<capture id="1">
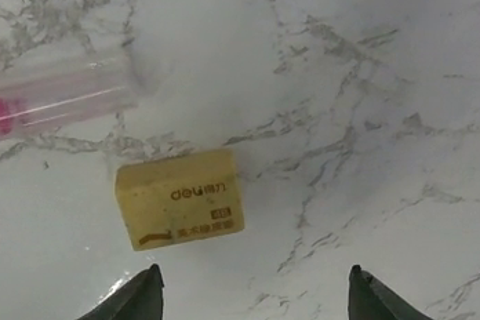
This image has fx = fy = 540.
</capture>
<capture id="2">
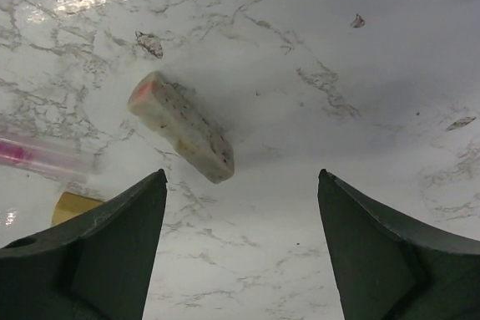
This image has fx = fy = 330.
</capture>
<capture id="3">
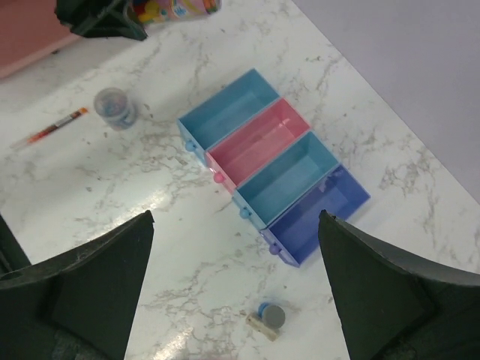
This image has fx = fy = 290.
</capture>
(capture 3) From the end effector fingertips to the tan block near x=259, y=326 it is 38 centimetres.
